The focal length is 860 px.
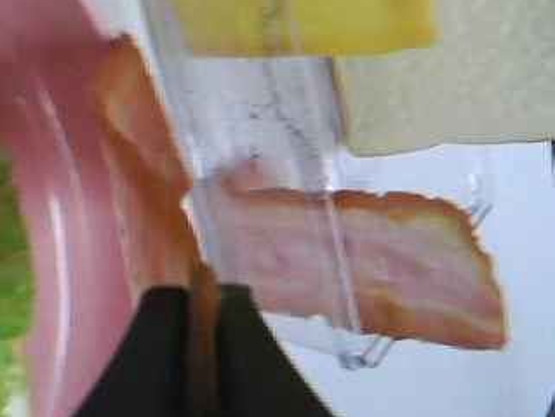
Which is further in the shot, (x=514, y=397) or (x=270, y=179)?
(x=514, y=397)

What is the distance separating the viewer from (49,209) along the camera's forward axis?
203 mm

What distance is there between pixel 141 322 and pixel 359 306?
0.156 meters

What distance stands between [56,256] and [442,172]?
0.204 metres

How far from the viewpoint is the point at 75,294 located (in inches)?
8.23

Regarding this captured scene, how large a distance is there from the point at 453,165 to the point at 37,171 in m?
0.210

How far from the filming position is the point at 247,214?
0.877 ft

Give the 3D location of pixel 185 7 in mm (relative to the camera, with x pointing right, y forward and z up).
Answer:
(-27, 246, 59)

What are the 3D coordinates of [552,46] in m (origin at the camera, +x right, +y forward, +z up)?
(0.093, 0.301, 0.056)

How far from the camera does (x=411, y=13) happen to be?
0.208m

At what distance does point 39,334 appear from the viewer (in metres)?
0.205

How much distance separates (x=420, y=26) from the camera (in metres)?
0.208

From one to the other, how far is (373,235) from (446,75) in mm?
104

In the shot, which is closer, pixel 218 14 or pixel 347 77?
pixel 218 14

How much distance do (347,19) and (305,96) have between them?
1.02 inches

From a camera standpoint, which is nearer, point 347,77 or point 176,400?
point 176,400

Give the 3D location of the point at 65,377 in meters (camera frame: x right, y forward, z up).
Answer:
(-0.052, 0.210, -0.041)

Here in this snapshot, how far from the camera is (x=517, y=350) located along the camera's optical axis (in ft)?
1.888

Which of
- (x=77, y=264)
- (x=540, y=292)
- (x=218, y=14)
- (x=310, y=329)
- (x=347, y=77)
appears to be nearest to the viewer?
(x=77, y=264)

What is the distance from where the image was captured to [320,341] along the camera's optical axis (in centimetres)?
27.1

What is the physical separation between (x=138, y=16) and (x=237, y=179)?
58 millimetres

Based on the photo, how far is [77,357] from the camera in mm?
211

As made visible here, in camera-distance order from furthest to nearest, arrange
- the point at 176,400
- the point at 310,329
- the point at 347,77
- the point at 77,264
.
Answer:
1. the point at 347,77
2. the point at 310,329
3. the point at 77,264
4. the point at 176,400
